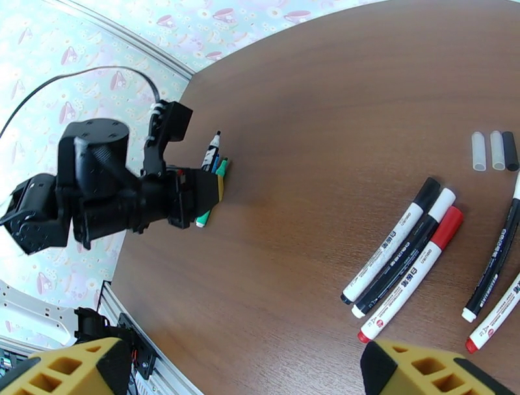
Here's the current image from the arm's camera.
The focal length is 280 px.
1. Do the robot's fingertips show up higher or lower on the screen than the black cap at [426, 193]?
Lower
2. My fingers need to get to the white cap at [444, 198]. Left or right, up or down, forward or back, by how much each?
Right by 16.7 centimeters, up by 1.1 centimeters, forward by 12.4 centimeters
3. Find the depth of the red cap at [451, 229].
18.5 centimeters
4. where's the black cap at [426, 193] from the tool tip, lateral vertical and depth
Right by 15.6 centimeters, up by 0.9 centimeters, forward by 14.0 centimeters
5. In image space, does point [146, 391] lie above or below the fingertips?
Below
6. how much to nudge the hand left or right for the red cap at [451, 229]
Right by 16.6 centimeters
